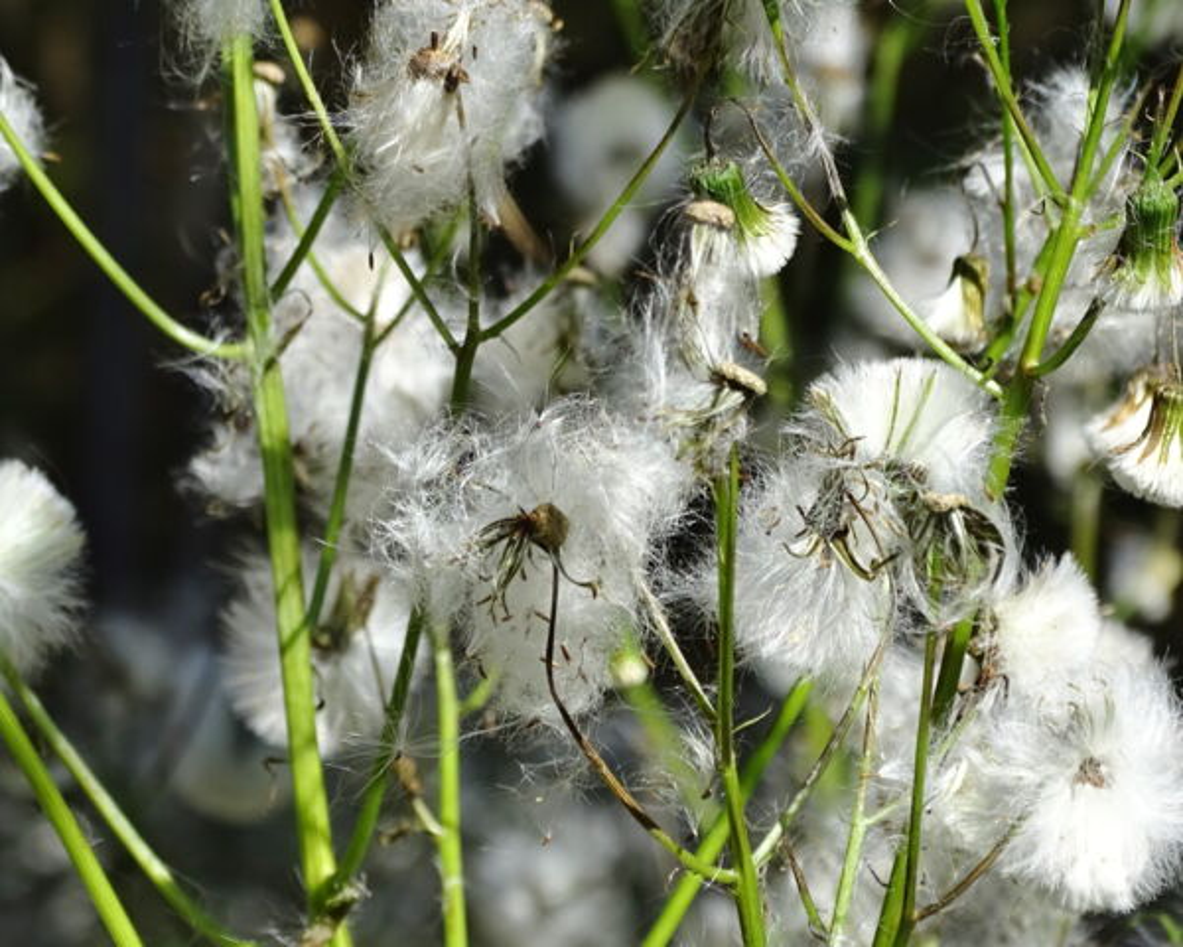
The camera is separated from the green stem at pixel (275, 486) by 26 centimeters.
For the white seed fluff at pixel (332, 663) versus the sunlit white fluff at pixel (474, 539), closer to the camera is the sunlit white fluff.
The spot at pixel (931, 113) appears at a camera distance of 35 centimeters.
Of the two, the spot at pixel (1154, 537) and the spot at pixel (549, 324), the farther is the spot at pixel (1154, 537).
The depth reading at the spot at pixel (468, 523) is 24 centimeters.
